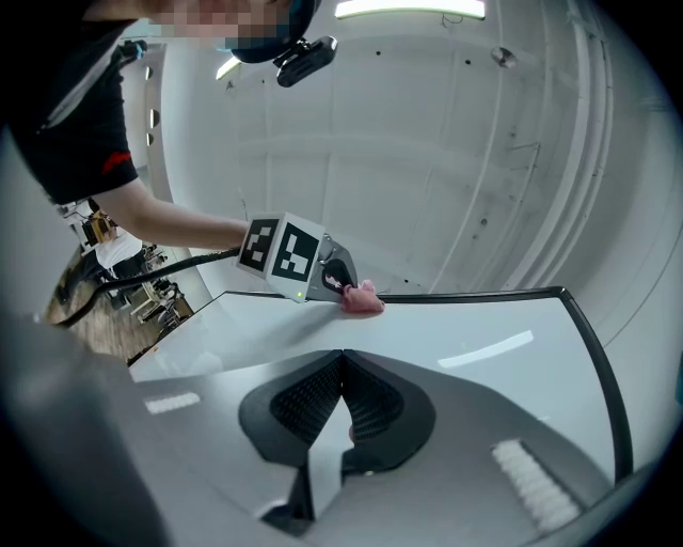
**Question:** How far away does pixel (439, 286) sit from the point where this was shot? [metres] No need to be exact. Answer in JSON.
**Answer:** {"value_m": 2.1}

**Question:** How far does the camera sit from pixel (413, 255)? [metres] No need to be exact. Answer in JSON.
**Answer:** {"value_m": 2.2}

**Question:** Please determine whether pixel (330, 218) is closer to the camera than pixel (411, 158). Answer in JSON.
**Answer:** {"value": false}

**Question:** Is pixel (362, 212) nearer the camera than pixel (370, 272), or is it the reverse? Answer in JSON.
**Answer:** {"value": "pixel (362, 212)"}

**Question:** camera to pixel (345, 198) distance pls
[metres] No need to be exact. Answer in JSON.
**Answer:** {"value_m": 2.3}

